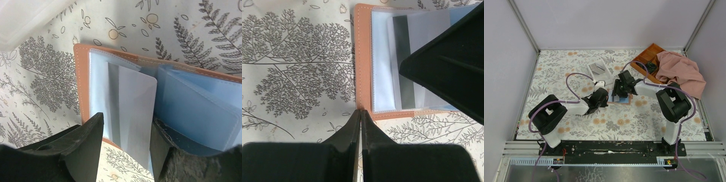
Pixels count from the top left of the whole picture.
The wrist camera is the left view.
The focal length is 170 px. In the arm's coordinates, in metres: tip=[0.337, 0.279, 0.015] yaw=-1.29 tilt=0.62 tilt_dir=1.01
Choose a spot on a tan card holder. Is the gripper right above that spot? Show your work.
Tan card holder: pixel (79, 78)
Spot straight below the gripper: (125, 117)
Error right in the image ≈ -0.049 m
Error up in the image ≈ 0.028 m
Image right, in the arm's axes = (cos(yaw), sin(yaw)) = (cos(-1.29), sin(-1.29)) = (0.277, -0.961)
Image up, in the arm's axes = (-sin(yaw), cos(yaw)) = (0.961, 0.277)
Move = error right × image right + error up × image up = -0.049 × (0.277, -0.961) + 0.028 × (0.961, 0.277) = (0.013, 0.055) m
New position = tip + move = (0.337, 0.279) + (0.013, 0.055) = (0.350, 0.334) m
Distance to move = √(0.013² + 0.055²) = 0.057 m
Lined up (within 0.02 m)? 0.057 ≥ 0.02, so no
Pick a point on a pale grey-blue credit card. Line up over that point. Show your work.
Pale grey-blue credit card: pixel (136, 114)
Spot straight below the gripper: (125, 117)
Error right in the image ≈ 0.013 m
Error up in the image ≈ 0.010 m
Image right, in the arm's axes = (cos(yaw), sin(yaw)) = (cos(-1.29), sin(-1.29)) = (0.277, -0.961)
Image up, in the arm's axes = (-sin(yaw), cos(yaw)) = (0.961, 0.277)
Move = error right × image right + error up × image up = 0.013 × (0.277, -0.961) + 0.010 × (0.961, 0.277) = (0.013, -0.010) m
New position = tip + move = (0.337, 0.279) + (0.013, -0.010) = (0.350, 0.269) m
Distance to move = √(0.013² + (-0.010)²) = 0.016 m
Lined up before the move (within 0.02 m)? 0.016 < 0.02, so yes
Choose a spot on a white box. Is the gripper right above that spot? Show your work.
White box: pixel (9, 19)
Spot straight below the gripper: (125, 117)
Error right in the image ≈ -0.082 m
Error up in the image ≈ 0.080 m
Image right, in the arm's axes = (cos(yaw), sin(yaw)) = (cos(-1.29), sin(-1.29)) = (0.277, -0.961)
Image up, in the arm's axes = (-sin(yaw), cos(yaw)) = (0.961, 0.277)
Move = error right × image right + error up × image up = -0.082 × (0.277, -0.961) + 0.080 × (0.961, 0.277) = (0.054, 0.101) m
New position = tip + move = (0.337, 0.279) + (0.054, 0.101) = (0.391, 0.380) m
Distance to move = √(0.054² + 0.101²) = 0.115 m
Lined up (within 0.02 m)? 0.115 ≥ 0.02, so no
